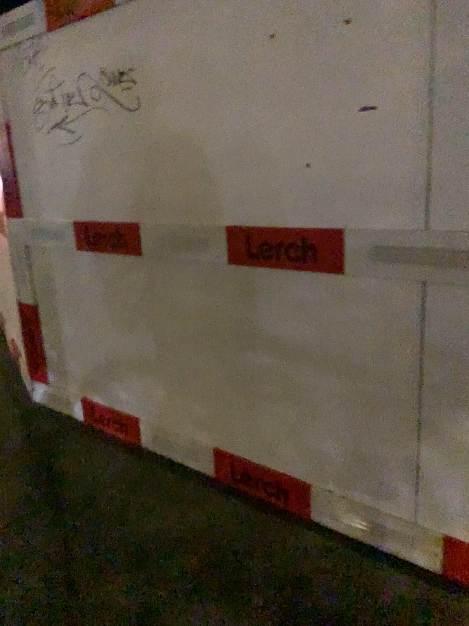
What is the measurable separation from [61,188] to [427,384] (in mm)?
1985

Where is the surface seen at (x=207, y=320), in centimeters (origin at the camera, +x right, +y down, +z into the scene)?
(-11, 6, 220)

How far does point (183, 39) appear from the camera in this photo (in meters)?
1.92

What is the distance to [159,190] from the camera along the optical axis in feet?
7.23

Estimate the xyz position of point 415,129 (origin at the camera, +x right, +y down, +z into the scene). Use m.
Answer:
(0.51, -0.50, 1.48)

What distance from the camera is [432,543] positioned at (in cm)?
173

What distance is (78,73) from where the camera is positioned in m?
2.37

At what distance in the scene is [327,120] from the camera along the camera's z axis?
1641mm

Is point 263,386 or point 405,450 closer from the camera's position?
point 405,450

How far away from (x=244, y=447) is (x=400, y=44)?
1595mm

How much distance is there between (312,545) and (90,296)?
159cm

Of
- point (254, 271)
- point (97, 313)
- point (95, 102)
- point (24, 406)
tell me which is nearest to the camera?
point (254, 271)

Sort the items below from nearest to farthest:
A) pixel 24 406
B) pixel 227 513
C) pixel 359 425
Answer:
pixel 359 425 → pixel 227 513 → pixel 24 406

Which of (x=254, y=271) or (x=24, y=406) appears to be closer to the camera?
(x=254, y=271)

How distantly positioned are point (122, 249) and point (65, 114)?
27.9 inches

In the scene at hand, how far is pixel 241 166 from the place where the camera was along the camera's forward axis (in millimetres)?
1896

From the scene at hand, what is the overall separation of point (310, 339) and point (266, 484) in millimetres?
688

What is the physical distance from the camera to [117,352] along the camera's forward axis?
8.74 ft

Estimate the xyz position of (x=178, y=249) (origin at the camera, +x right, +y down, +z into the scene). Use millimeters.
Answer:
(-231, -238, 2197)

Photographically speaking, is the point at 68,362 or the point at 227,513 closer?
the point at 227,513

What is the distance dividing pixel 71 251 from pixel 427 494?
1983 millimetres

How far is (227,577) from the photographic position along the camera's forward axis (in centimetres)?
177

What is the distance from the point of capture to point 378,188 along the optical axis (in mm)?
1589
